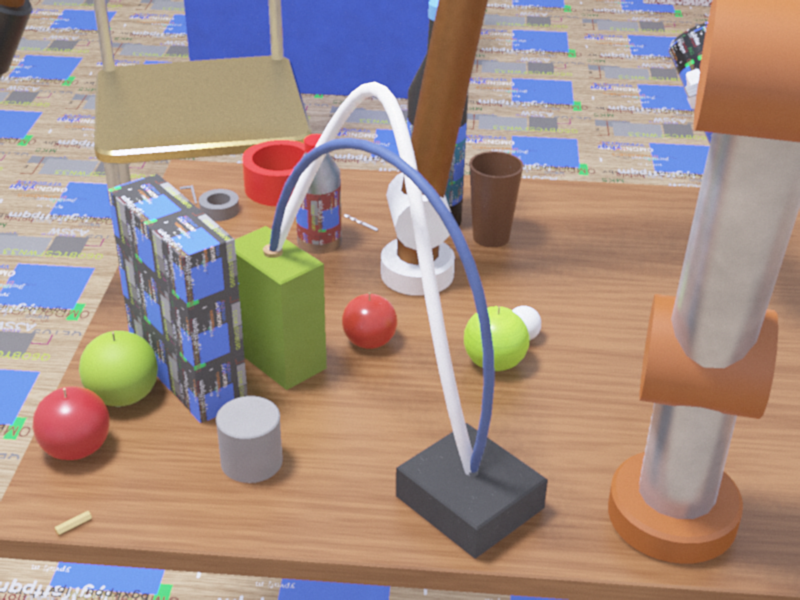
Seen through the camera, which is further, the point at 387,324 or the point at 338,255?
the point at 338,255

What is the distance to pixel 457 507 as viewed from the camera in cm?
105.8

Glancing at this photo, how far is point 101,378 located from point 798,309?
0.82m

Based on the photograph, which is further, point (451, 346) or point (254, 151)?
point (254, 151)

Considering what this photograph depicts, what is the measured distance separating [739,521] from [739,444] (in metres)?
0.14

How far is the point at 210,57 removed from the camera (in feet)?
11.52

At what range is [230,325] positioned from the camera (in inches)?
45.91

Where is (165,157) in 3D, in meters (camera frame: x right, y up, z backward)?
(-0.470, 0.286, -2.314)

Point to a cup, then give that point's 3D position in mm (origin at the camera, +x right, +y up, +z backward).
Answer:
(494, 196), at (118, 129, -1438)

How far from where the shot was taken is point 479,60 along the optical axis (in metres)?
3.78

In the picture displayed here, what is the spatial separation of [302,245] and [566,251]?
1.113 feet

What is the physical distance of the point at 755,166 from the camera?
2.541 feet

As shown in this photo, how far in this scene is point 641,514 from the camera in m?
1.06

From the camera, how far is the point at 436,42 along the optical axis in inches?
48.95

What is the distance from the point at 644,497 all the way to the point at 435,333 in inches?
10.00

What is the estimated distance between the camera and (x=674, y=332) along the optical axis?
0.96 metres

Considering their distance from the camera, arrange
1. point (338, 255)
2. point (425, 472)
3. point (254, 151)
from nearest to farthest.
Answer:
point (425, 472)
point (338, 255)
point (254, 151)

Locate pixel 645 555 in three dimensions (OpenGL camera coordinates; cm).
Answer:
(22.8, -23.7, -107.0)
